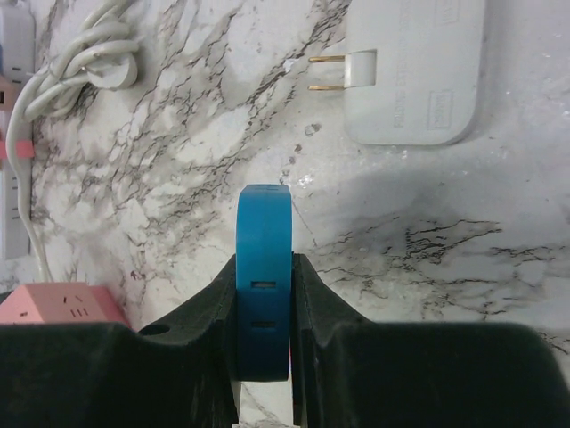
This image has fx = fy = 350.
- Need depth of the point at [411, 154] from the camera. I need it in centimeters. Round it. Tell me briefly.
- Roughly 16 centimetres from the viewpoint.
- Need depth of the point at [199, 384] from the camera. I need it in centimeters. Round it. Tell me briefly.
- Roughly 6 centimetres from the viewpoint.
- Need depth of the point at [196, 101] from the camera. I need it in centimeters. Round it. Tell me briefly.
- Roughly 23 centimetres from the viewpoint.
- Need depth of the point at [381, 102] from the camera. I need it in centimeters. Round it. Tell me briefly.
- Roughly 15 centimetres from the viewpoint.
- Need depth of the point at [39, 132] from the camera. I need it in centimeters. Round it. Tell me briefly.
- Roughly 39 centimetres from the viewpoint.
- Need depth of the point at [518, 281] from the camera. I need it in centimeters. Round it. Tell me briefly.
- Roughly 14 centimetres from the viewpoint.
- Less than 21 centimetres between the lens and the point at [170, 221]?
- no
